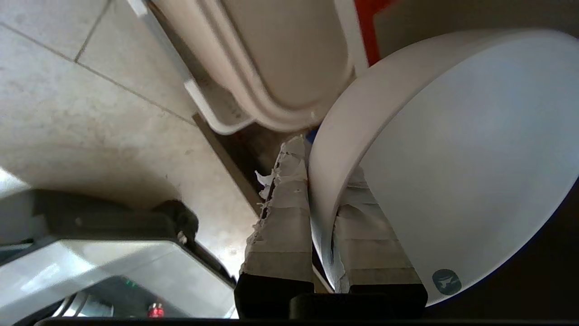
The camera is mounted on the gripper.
Query: Is the spot at <83, 137> in front of the spot at <505, 169>, as seen from the camera?
(A) No
(B) Yes
Result: (A) No
Query: How far would I have to move to get from the spot at <83, 137> to the spot at <139, 258> in a straight line?
(A) 4.8 inches
(B) 3.1 inches
(C) 10.9 inches
(D) 7.2 inches
Result: (C) 10.9 inches
Query: I'd like to know which is nearer the camera: the spot at <112, 148> or the spot at <204, 132>.
(A) the spot at <112, 148>
(B) the spot at <204, 132>
Result: (B) the spot at <204, 132>
Query: Where along the depth axis is the spot at <139, 258>, counting from the camera?
(A) 5.7 inches
(B) 18.0 inches
(C) 32.1 inches
(D) 10.1 inches
Result: (B) 18.0 inches
